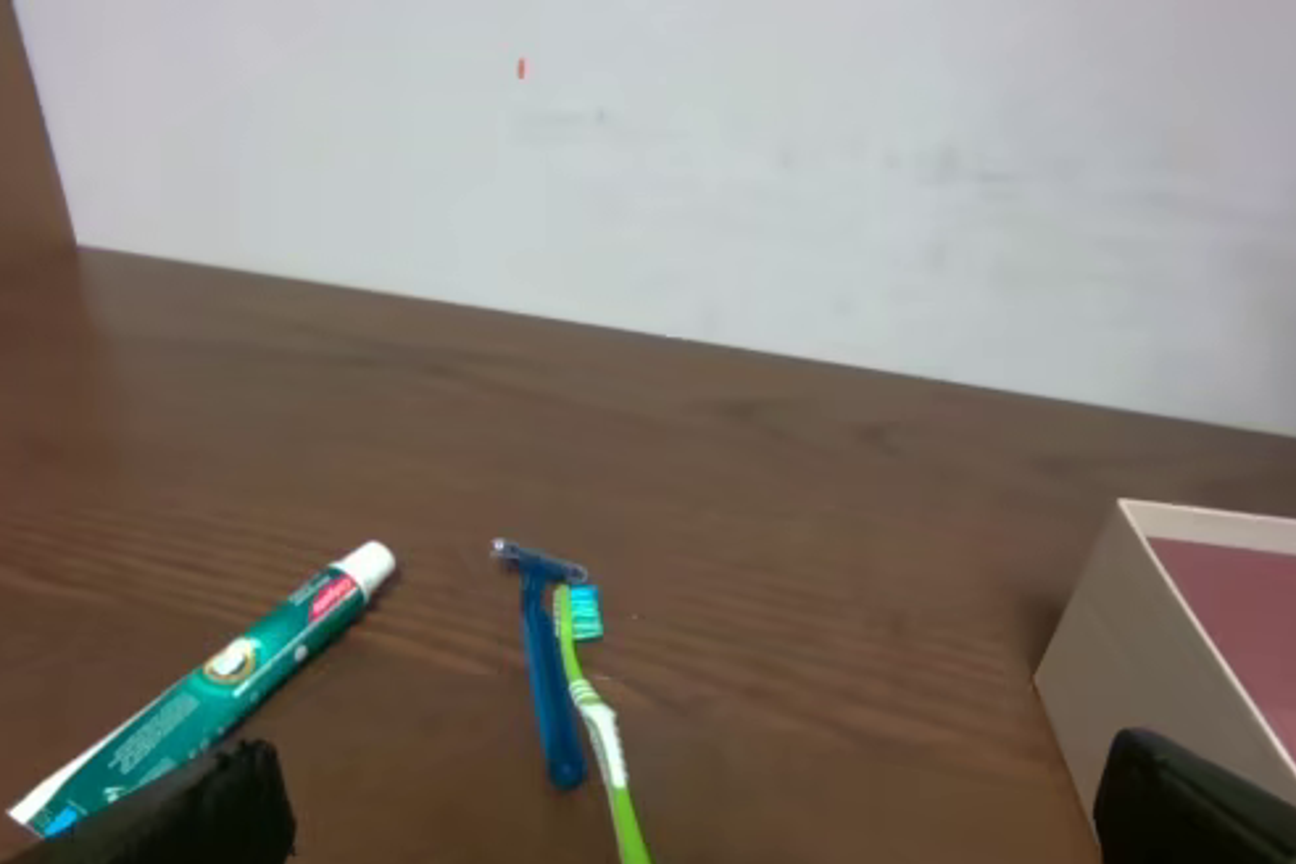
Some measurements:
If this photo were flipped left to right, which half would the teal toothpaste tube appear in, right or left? right
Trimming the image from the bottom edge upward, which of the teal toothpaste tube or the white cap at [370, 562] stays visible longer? the white cap
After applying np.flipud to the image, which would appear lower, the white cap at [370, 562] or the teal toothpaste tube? the white cap
